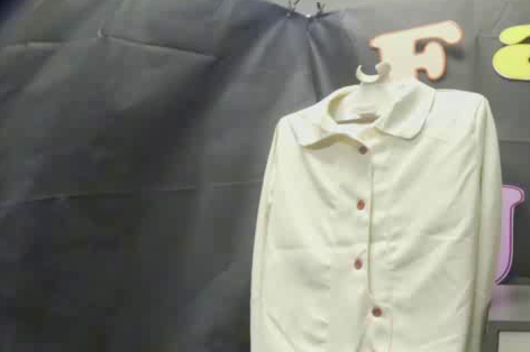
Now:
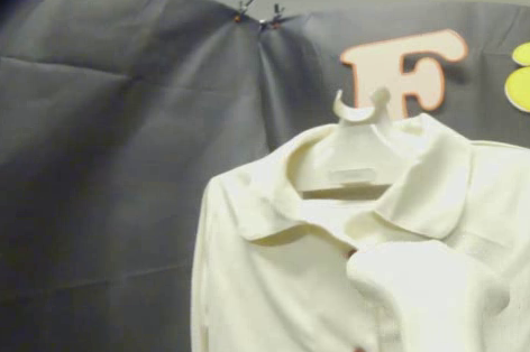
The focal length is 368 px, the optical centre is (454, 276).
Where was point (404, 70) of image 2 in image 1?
[416, 51]
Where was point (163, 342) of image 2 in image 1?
[232, 230]
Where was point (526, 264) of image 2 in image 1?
[457, 151]
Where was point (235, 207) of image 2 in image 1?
[296, 131]
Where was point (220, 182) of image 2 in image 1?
[287, 119]
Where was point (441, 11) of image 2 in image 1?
[447, 5]
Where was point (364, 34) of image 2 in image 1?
[388, 24]
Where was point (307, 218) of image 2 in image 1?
[338, 130]
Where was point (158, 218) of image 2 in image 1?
[237, 150]
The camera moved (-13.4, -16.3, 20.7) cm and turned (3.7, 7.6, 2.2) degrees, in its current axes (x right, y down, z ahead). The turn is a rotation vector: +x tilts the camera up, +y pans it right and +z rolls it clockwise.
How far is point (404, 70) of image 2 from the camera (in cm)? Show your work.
Match in image 1: (416, 51)
Lens distortion: too large to triangulate
Depth ≈ 64.5 cm
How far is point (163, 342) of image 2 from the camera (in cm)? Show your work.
Match in image 1: (232, 230)
Lens distortion: too large to triangulate
Depth ≈ 41.2 cm
